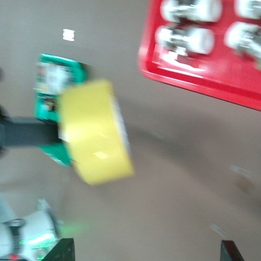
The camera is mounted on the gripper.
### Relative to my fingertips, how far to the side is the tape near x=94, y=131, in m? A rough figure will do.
left 0.06 meters

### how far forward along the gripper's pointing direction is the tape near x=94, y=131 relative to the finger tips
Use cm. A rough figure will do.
9 centimeters

